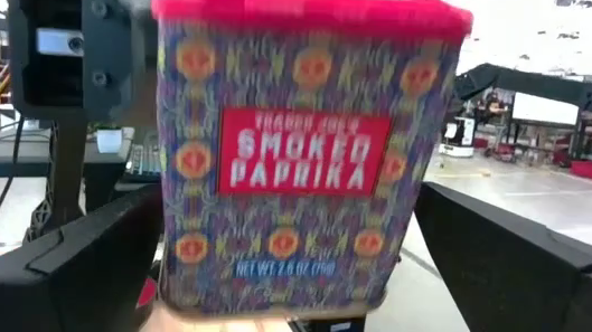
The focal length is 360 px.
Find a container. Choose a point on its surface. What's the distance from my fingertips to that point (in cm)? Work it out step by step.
Where the fingertips would meet: at (292, 197), depth: about 11.0 cm
Container: at (306, 73), depth: about 7.1 cm
Forward = object depth - fingertip depth = 7.1 - 11.0 = -3.9 cm
Right of the fingertips: about -0.1 cm
Down from the fingertips: about -3.1 cm
Total distance = sqrt(forward^2 + right^2 + down^2) = sqrt((-3.9)^2 + (-0.1)^2 + (-3.1)^2) = 5.0 cm
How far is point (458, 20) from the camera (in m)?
0.070
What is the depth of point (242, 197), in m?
0.081
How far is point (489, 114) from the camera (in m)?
4.754
